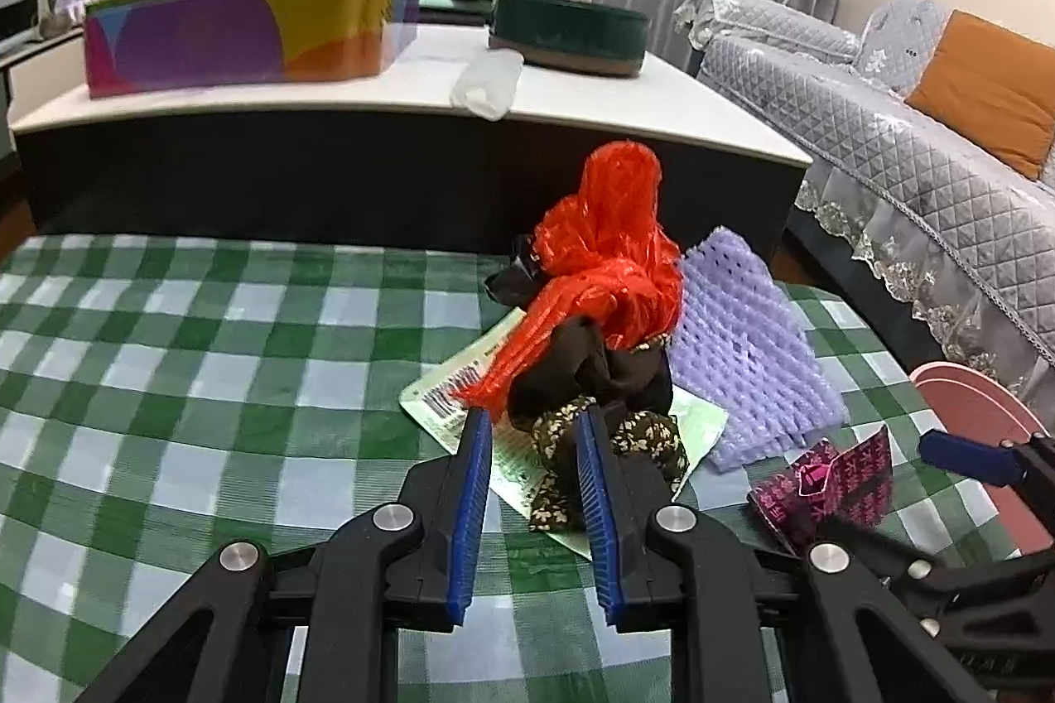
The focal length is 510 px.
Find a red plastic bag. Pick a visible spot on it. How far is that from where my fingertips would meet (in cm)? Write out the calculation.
Where the fingertips would meet: pixel (536, 427), depth ≈ 13.1 cm
Red plastic bag: pixel (603, 249), depth ≈ 23.6 cm
Ahead = object depth − fingertip depth = 23.6 − 13.1 = 10.5 cm
Right of the fingertips ≈ 3.1 cm
Down from the fingertips ≈ -5.6 cm
Straight-line distance = √(ahead² + right² + down²) = √(10.5² + 3.1² + (-5.6)²) = 12.3 cm
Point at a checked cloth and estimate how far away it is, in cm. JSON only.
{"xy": [129, 406], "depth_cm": 18.4}
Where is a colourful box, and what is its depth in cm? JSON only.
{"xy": [286, 25], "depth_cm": 25.3}
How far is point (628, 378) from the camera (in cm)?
19.0
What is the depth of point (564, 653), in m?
0.143
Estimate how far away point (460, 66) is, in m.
0.356
